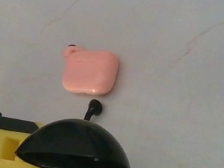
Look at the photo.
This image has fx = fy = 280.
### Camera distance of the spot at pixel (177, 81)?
It's 0.253 m away.

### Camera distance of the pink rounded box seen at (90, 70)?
It's 0.276 m away.

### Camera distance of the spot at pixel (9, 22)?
It's 0.408 m away.

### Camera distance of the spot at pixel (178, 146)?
It's 0.233 m away.

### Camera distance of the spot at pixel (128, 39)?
It's 0.292 m away.

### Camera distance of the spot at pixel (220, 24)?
It's 0.254 m away.

